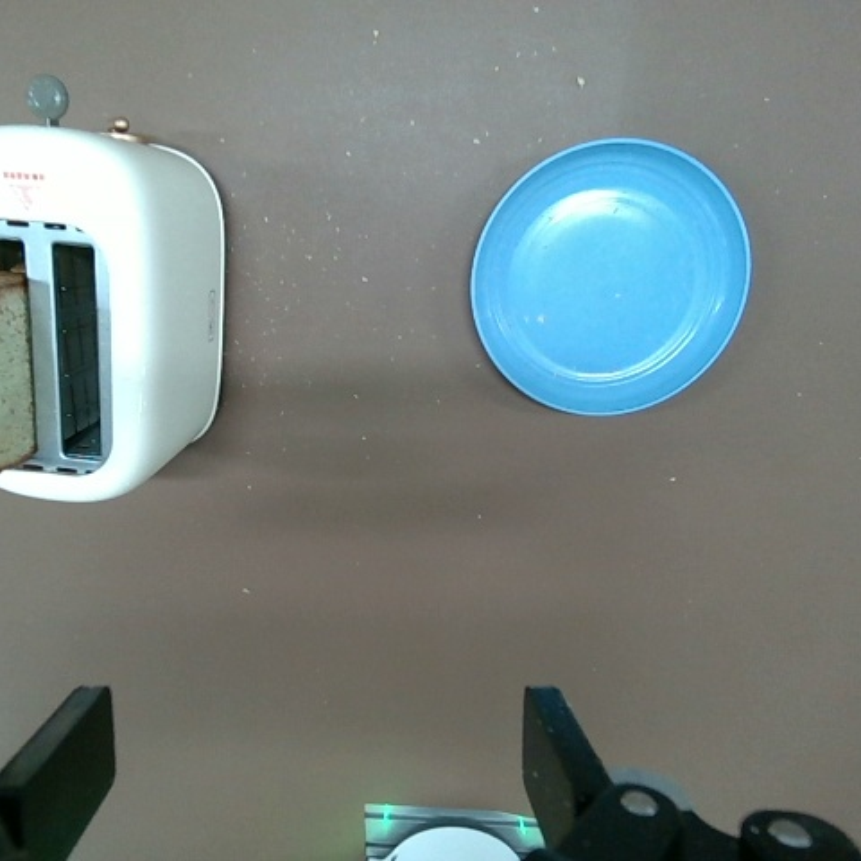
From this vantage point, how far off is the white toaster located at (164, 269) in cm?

Around 41.1 cm.

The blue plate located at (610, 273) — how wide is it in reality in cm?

20.0 cm wide.

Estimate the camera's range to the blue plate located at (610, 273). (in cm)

It's 51.7 cm away.

